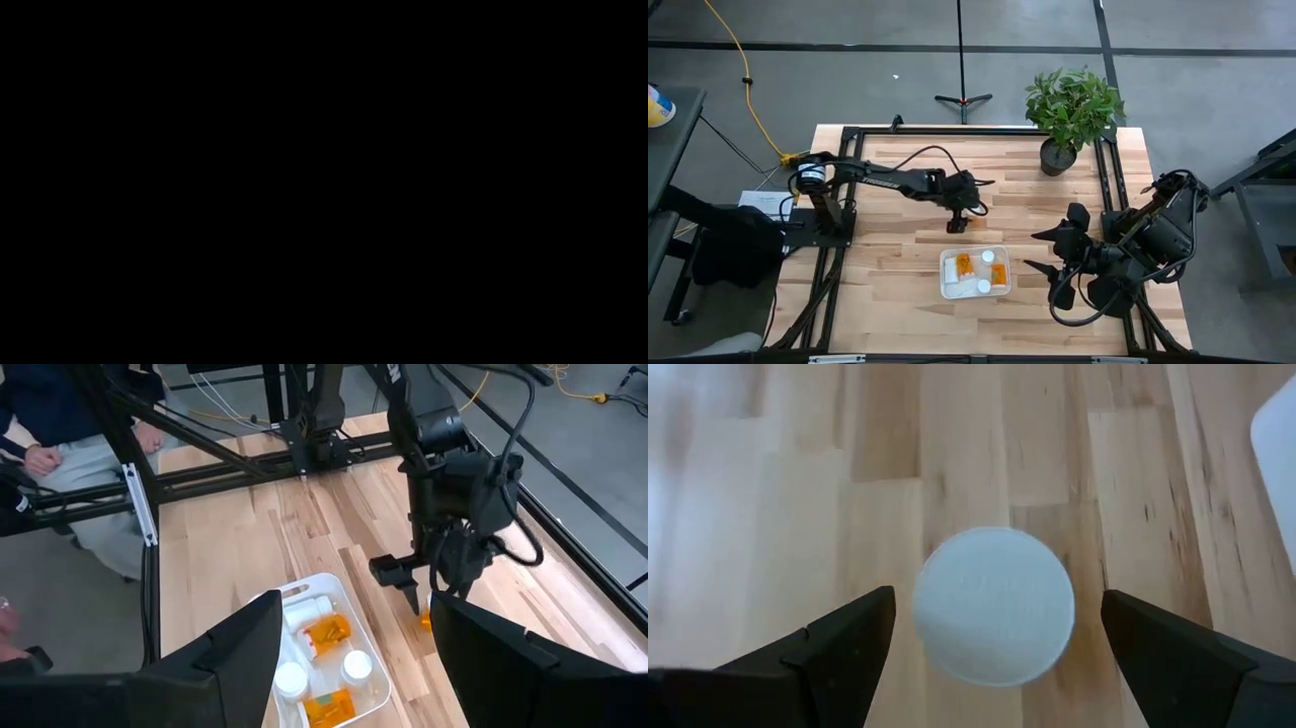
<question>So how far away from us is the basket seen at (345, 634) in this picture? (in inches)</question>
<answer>19.6 inches</answer>
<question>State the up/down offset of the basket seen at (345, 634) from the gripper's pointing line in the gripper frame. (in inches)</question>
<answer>Down 9.6 inches</answer>
